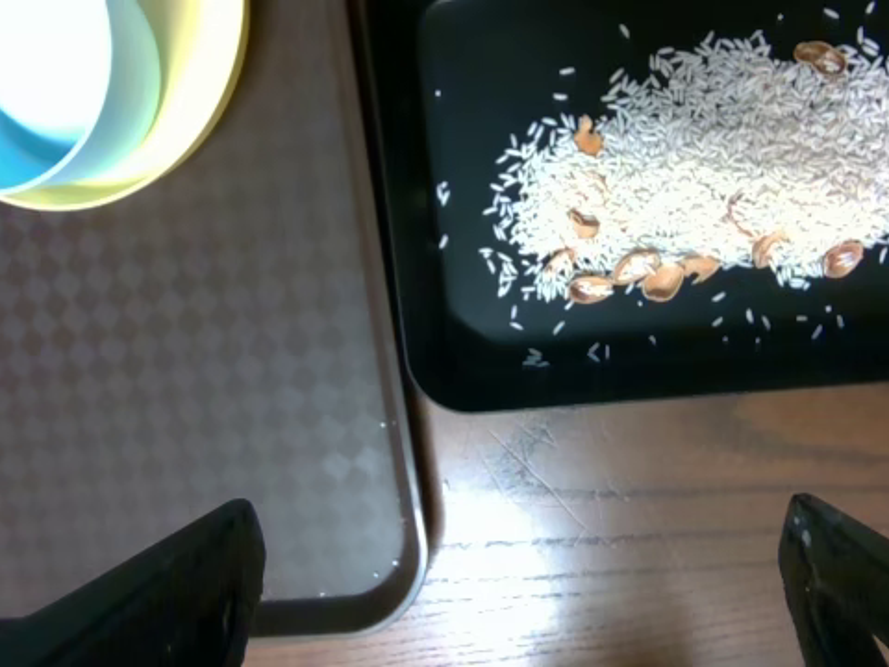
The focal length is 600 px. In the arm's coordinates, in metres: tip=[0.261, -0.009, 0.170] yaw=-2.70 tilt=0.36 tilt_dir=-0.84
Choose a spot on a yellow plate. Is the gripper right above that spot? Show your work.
Yellow plate: at (200, 26)
Going straight down, the gripper lands at: (553, 376)
Gap right in the picture ≈ -0.159 m
Gap up in the picture ≈ 0.156 m
Picture right, in the arm's axes = (cos(yaw), sin(yaw)) = (cos(-2.70), sin(-2.70)) = (-0.904, -0.427)
Picture up, in the arm's axes = (-sin(yaw), cos(yaw)) = (0.427, -0.904)
Move = gap right * picture right + gap up * picture up = -0.159 * (-0.904, -0.427) + 0.156 * (0.427, -0.904) = (0.210, -0.073) m
New position = tip + move = (0.261, -0.009) + (0.210, -0.073) = (0.471, -0.082) m
Distance to move = sqrt(0.210^2 + (-0.073)^2) = 0.222 m
Lined up (within 0.02 m)? 0.222 >= 0.02, so no
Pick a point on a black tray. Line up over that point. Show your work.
Black tray: at (480, 49)
Going straight down, the gripper lands at: (553, 376)
Gap right in the picture ≈ -0.033 m
Gap up in the picture ≈ 0.144 m
Picture right, in the arm's axes = (cos(yaw), sin(yaw)) = (cos(-2.70), sin(-2.70)) = (-0.904, -0.427)
Picture up, in the arm's axes = (-sin(yaw), cos(yaw)) = (0.427, -0.904)
Move = gap right * picture right + gap up * picture up = -0.033 * (-0.904, -0.427) + 0.144 * (0.427, -0.904) = (0.091, -0.116) m
New position = tip + move = (0.261, -0.009) + (0.091, -0.116) = (0.352, -0.125) m
Distance to move = sqrt(0.091^2 + (-0.116)^2) = 0.147 m
Lined up to begin with (within 0.02 m)? 0.147 >= 0.02, so no
